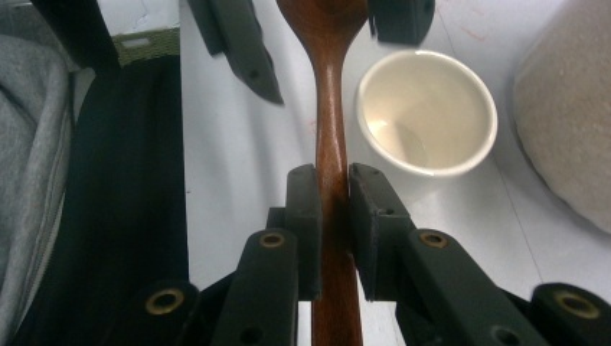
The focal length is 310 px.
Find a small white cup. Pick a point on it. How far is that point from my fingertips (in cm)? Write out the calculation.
Where the fingertips would meet: at (329, 190), depth: about 11.2 cm
Small white cup: at (425, 103), depth: about 16.9 cm
Forward = object depth - fingertip depth = 16.9 - 11.2 = 5.7 cm
Right of the fingertips: about 5.7 cm
Down from the fingertips: about -4.4 cm
Straight-line distance = sqrt(forward^2 + right^2 + down^2) = sqrt(5.7^2 + 5.7^2 + (-4.4)^2) = 9.2 cm
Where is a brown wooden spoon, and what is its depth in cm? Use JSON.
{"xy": [324, 22], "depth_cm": 10.0}
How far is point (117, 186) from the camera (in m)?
0.268
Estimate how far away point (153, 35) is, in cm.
92.8
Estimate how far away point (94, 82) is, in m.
0.315
